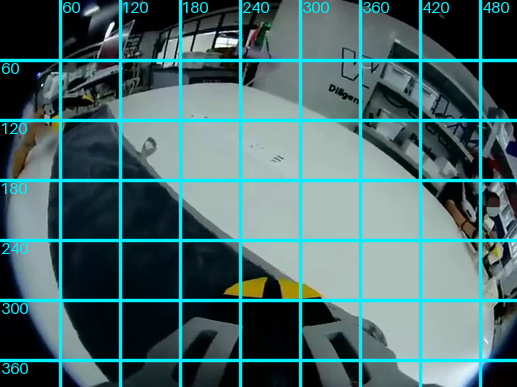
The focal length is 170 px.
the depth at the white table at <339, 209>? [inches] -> 8.5 inches
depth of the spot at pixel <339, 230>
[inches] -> 7.4 inches
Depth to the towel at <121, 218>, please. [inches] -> 4.2 inches
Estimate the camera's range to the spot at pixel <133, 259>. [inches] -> 3.6 inches
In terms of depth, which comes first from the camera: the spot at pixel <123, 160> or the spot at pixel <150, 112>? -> the spot at pixel <123, 160>
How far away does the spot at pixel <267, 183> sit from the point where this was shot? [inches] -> 8.4 inches
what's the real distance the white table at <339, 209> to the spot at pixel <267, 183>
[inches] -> 4.1 inches
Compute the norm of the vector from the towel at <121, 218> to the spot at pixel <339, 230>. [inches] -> 8.9 inches
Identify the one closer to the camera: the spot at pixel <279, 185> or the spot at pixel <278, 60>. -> the spot at pixel <279, 185>
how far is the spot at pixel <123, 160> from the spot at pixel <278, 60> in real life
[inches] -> 105.6 inches
